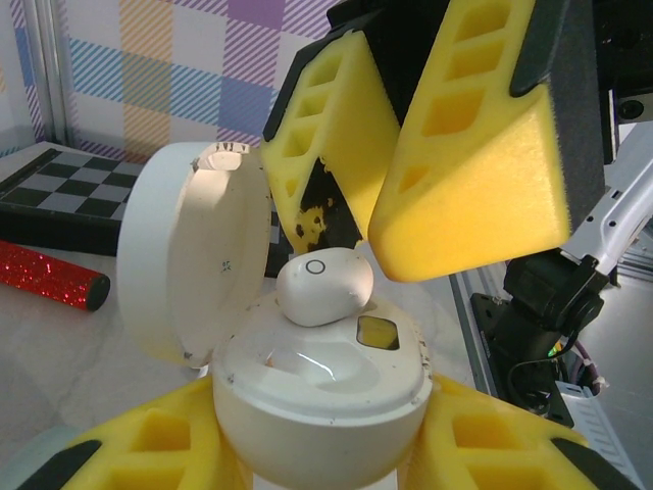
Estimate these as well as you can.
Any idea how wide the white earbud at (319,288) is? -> Approx. 2.0 cm
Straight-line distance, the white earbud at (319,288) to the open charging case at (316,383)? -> Approx. 1.7 cm
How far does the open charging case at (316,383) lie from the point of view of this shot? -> Approx. 7.2 cm
